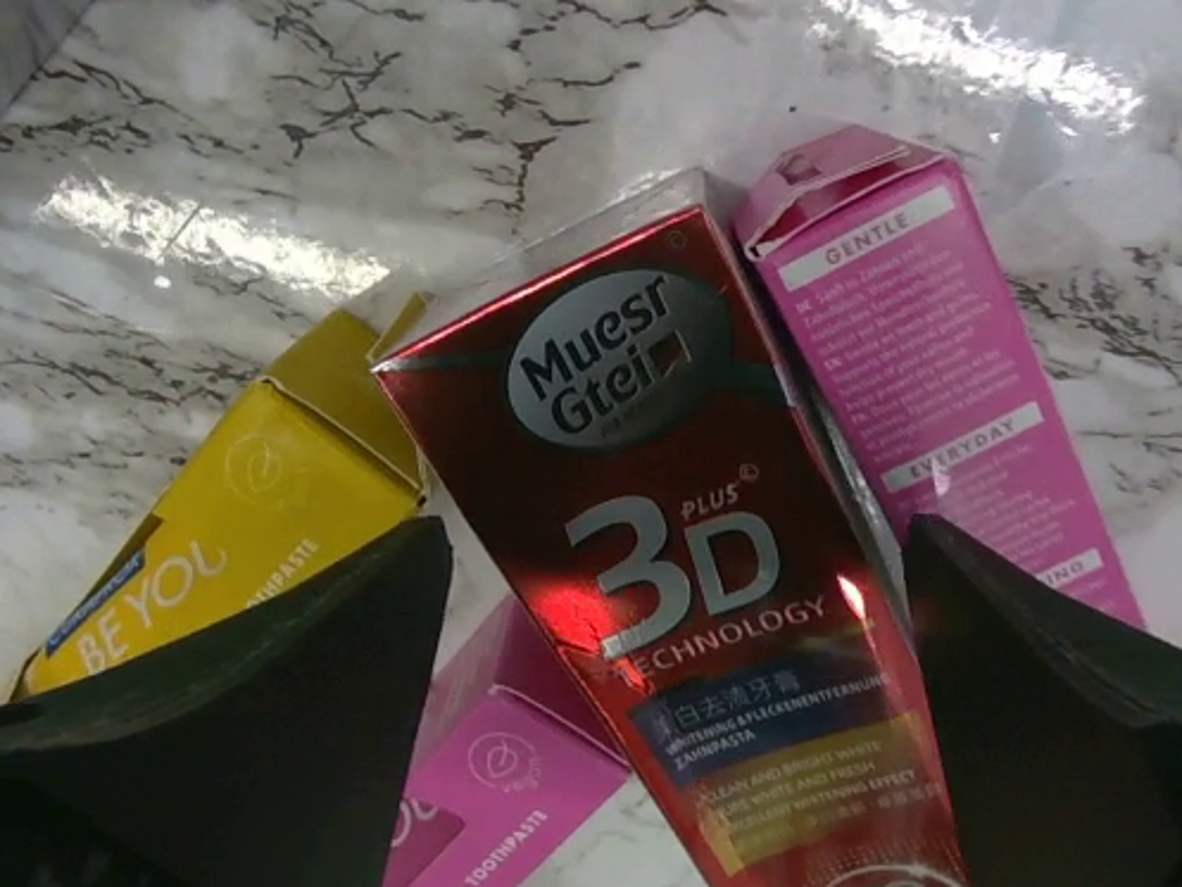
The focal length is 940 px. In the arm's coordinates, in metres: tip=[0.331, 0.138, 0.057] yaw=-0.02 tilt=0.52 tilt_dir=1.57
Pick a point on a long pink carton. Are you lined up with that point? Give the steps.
Long pink carton: pixel (859, 229)
Where the gripper would land: (672, 537)
Gap right in the image: about 0.028 m
Gap up in the image: about 0.049 m
Image right, in the arm's axes = (cos(yaw), sin(yaw)) = (cos(-0.02), sin(-0.02)) = (1.000, -0.020)
Image up, in the arm's axes = (-sin(yaw), cos(yaw)) = (0.020, 1.000)
Move = gap right * image right + gap up * image up = 0.028 * (1.000, -0.020) + 0.049 * (0.020, 1.000) = (0.029, 0.048) m
Goal = tip + move = (0.331, 0.138) + (0.029, 0.048) = (0.360, 0.186) m
Length of the move = sqrt(0.029^2 + 0.048^2) = 0.056 m
Lined up (within 0.02 m)? 0.056 >= 0.02, so no
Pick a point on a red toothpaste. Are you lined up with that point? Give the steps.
Red toothpaste: pixel (605, 419)
Where the gripper would land: (672, 537)
Gap right in the image: about -0.009 m
Gap up in the image: about 0.022 m
Image right, in the arm's axes = (cos(yaw), sin(yaw)) = (cos(-0.02), sin(-0.02)) = (1.000, -0.020)
Image up, in the arm's axes = (-sin(yaw), cos(yaw)) = (0.020, 1.000)
Move = gap right * image right + gap up * image up = -0.009 * (1.000, -0.020) + 0.022 * (0.020, 1.000) = (-0.009, 0.022) m
Goal = tip + move = (0.331, 0.138) + (-0.009, 0.022) = (0.322, 0.160) m
Length of the move = sqrt((-0.009)^2 + 0.022^2) = 0.024 m
Lined up (within 0.02 m)? 0.024 >= 0.02, so no
